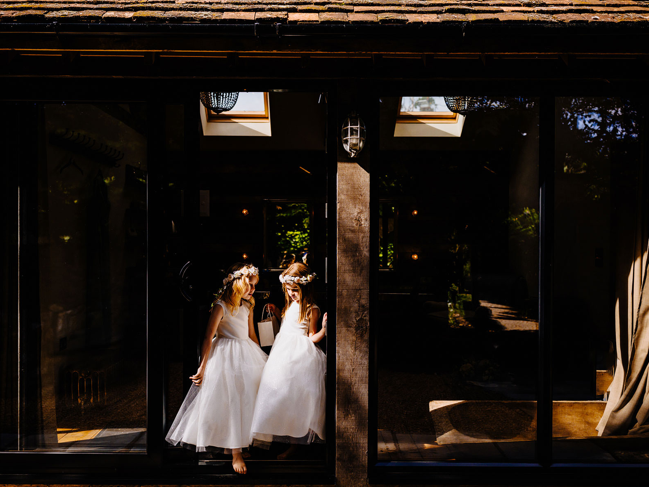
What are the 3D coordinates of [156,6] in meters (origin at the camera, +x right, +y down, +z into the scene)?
(-1.10, -1.54, 2.63)

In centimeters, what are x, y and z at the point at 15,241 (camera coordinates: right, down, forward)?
(-231, -1, 298)

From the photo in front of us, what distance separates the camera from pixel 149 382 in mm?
2941

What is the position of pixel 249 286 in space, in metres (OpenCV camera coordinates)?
(-0.61, 0.35, 3.27)

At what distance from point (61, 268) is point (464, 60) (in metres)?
3.45

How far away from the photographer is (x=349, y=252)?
286cm

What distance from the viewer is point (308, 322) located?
329 cm

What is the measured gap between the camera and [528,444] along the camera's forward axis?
3261 millimetres

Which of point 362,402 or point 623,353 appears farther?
point 623,353

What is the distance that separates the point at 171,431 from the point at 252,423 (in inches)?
23.8

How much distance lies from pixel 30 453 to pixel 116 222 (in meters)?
1.79

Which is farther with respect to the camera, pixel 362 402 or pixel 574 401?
pixel 574 401

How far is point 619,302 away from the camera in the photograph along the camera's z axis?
371 centimetres

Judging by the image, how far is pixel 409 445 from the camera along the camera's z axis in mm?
3318

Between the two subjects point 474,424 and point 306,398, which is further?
point 474,424

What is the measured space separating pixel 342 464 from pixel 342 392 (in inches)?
20.2

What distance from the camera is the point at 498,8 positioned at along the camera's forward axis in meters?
2.73

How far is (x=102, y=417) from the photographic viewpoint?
10.7 ft

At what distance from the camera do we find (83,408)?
327 centimetres

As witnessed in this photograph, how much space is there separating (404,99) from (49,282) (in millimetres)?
3803

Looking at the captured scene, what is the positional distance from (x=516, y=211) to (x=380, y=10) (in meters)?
3.94
